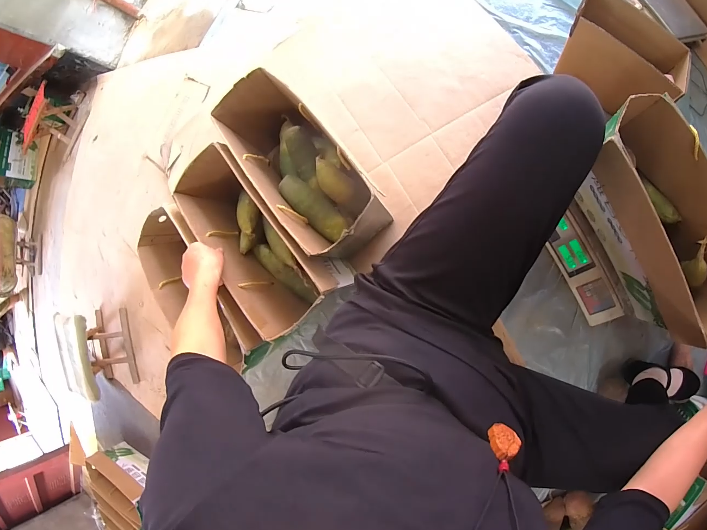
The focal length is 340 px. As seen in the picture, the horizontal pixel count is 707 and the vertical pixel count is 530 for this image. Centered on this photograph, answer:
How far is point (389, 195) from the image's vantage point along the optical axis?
0.72 metres

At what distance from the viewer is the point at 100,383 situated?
44.32 inches

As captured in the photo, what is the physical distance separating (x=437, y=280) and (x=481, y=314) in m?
0.07

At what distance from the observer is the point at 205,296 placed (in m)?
0.44

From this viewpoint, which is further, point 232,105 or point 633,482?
point 232,105

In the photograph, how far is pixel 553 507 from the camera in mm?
610

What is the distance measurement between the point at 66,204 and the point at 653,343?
2.39 metres

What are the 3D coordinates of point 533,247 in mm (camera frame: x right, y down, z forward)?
(198, -20, 330)

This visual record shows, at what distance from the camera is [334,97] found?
2.551 ft

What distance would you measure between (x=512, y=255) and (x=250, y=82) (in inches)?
21.69

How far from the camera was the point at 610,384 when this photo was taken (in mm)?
571

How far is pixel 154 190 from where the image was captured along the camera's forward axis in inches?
38.21

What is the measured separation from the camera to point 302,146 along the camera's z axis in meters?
0.61

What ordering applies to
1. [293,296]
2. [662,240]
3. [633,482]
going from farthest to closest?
[293,296]
[662,240]
[633,482]

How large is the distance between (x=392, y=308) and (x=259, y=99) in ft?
1.69

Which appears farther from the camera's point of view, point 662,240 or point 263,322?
point 263,322

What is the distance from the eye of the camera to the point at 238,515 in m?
0.12

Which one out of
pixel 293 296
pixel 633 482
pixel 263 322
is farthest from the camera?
pixel 293 296

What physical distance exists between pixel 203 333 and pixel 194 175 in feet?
1.15

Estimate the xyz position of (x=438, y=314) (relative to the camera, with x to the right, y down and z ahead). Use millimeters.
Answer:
(95, 55, 363)

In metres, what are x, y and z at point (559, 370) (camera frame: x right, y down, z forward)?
(0.479, 0.247, 0.644)

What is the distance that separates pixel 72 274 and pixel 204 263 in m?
1.35
